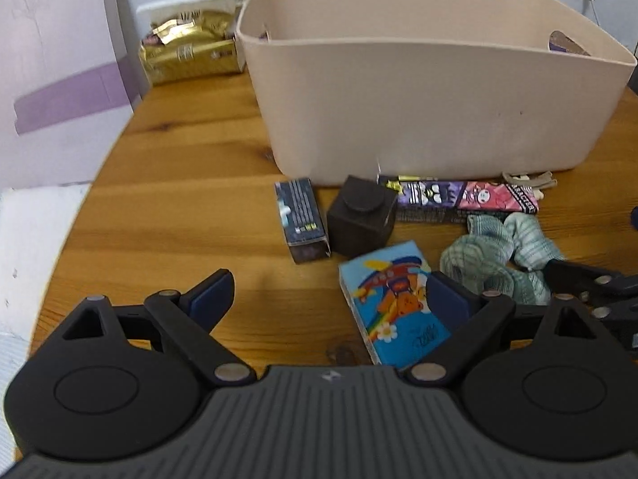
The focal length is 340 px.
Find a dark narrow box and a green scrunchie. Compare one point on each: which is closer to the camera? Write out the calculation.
Dark narrow box: at (302, 220), depth ≈ 20.2 cm
Green scrunchie: at (501, 256), depth ≈ 16.9 cm
Comparison: 16.9 < 20.2
Answer: green scrunchie
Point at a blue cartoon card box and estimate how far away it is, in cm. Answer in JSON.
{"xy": [394, 301], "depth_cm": 16.4}
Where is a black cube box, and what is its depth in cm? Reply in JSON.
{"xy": [361, 214], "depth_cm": 18.1}
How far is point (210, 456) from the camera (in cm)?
3.7
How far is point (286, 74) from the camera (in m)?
0.166
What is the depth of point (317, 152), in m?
0.212
